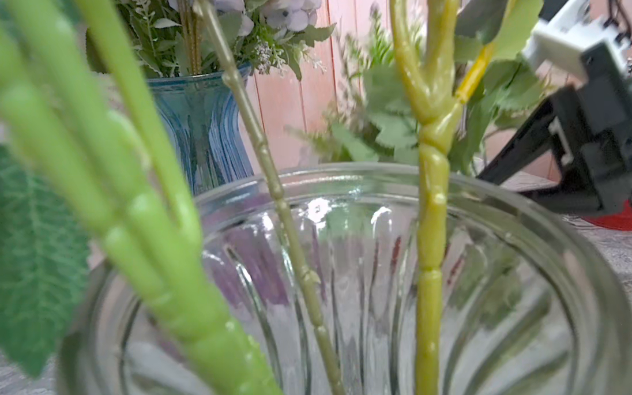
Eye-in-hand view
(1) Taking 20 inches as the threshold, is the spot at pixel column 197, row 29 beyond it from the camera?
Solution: No
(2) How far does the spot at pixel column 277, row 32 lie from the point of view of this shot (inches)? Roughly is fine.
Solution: 12
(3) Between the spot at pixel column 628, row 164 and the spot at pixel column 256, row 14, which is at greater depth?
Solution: spot at pixel column 256, row 14
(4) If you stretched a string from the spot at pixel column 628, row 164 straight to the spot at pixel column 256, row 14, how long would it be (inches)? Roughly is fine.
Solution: 10
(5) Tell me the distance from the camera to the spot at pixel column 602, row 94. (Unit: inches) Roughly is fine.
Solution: 7
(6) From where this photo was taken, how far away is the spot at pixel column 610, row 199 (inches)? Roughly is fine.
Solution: 7
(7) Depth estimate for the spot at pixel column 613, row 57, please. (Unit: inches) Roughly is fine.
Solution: 7
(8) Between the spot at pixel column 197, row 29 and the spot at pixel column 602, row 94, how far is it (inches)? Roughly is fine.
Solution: 10
